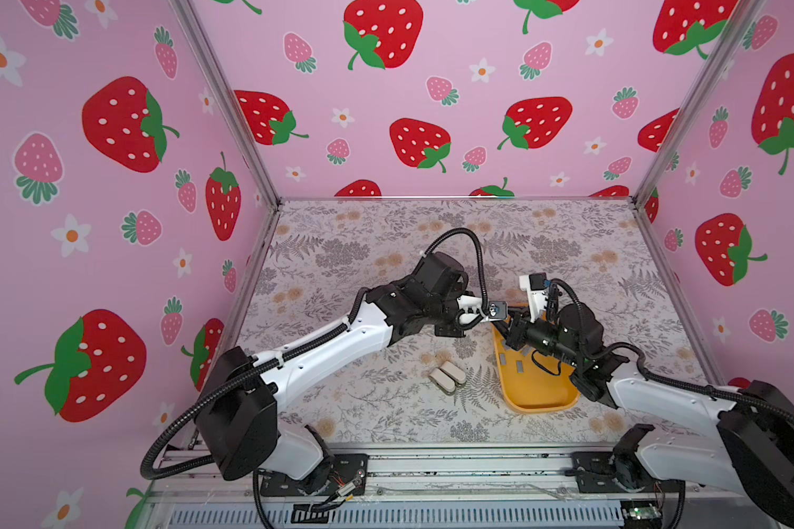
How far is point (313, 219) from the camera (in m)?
1.19
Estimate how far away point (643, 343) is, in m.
0.93
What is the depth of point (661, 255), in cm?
116.2
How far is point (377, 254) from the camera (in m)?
1.11
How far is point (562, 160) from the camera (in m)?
1.17
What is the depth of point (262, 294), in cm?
102.3
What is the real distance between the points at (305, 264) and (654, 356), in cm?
92.6
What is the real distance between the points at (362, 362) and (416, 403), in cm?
15.9
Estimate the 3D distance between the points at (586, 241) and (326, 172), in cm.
81.3
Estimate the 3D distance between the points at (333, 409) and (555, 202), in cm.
87.4
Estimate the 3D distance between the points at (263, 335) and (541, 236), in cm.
80.4
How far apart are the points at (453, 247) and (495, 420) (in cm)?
47.4
